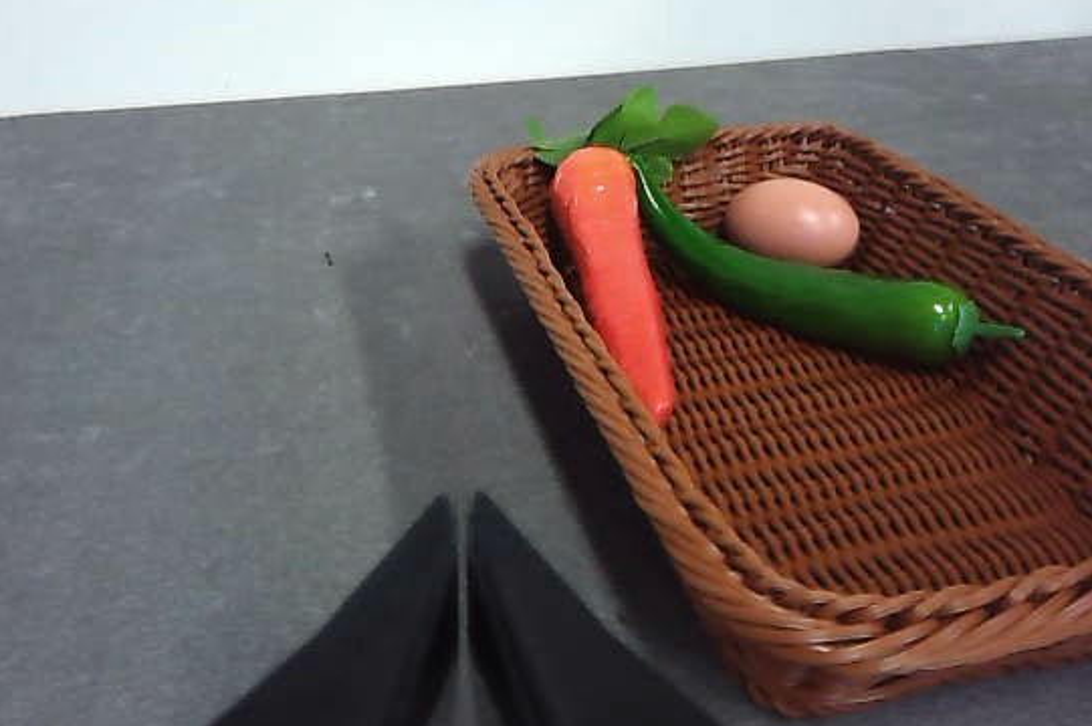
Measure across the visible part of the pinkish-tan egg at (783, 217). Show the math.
Real size ≈ 5.8 cm
Edges: (730, 204), (859, 236)
Size in pixels = √((859 - 730)² + (236 - 204)²) = 133 px
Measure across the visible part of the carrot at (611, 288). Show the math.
Real size ≈ 2.9 cm
Edges: (585, 294), (654, 279)
Size in pixels = √((654 - 585)² + (294 - 279)²) = 71 px
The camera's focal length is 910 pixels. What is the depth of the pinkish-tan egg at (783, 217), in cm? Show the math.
Depth = focal length · real size / size in pixels = 910 · 5.8 / 133 = 39.7 cm
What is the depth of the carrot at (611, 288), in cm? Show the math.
Depth = focal length · real size / size in pixels = 910 · 2.9 / 71 = 37.2 cm
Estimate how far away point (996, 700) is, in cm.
24.8
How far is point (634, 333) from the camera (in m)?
0.341
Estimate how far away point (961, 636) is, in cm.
19.3
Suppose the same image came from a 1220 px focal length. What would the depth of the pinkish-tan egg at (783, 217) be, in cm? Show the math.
Depth = focal length · real size / size in pixels = 1220 · 5.8 / 133 = 53.2 cm
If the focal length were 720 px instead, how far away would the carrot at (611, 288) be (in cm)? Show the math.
Depth = focal length · real size / size in pixels = 720 · 2.9 / 71 = 29.4 cm
